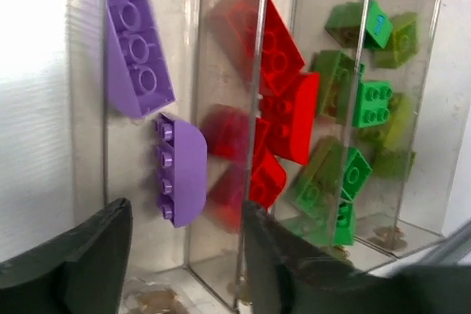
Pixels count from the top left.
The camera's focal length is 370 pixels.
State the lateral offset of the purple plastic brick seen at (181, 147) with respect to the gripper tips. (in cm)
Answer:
0.5 cm left
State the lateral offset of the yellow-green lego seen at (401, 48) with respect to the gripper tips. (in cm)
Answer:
16.2 cm right
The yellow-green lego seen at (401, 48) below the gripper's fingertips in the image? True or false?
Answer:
false
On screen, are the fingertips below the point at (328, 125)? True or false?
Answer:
true
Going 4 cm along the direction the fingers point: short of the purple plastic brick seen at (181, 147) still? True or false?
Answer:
true
